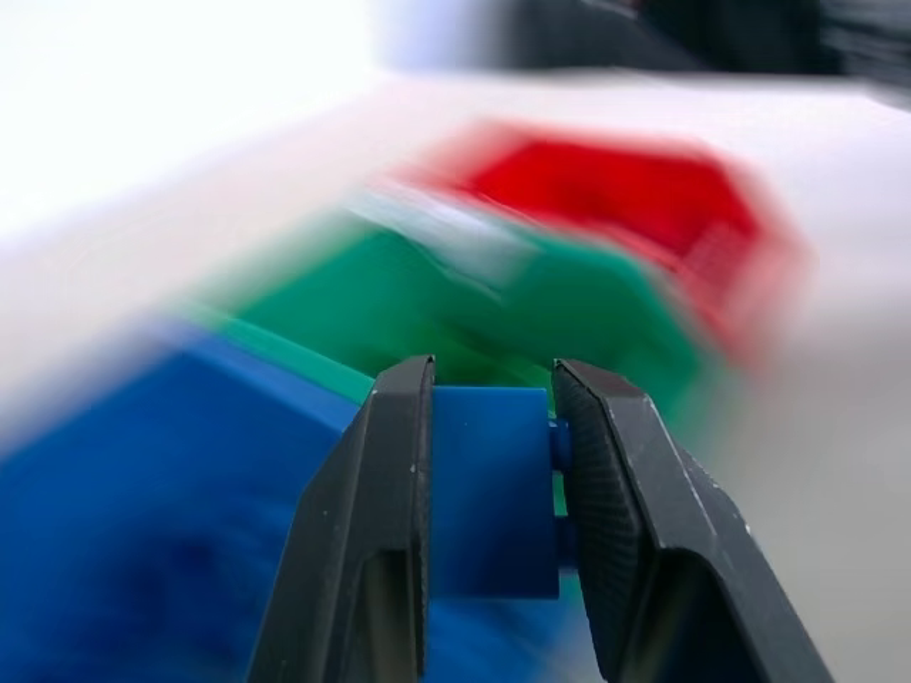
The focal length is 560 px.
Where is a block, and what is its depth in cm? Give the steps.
Location: (490, 491)
Edge pixels: (497, 596), (501, 387)
Apparent size = √((501 − 497)² + (596 − 387)²) = 209 px
Real size ≈ 3.1 cm
Depth = focal length × real size / apparent size = 560 × 3.1 / 209 = 8.3 cm
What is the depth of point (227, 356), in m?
0.192
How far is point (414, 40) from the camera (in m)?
0.826
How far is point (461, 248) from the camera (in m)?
0.258
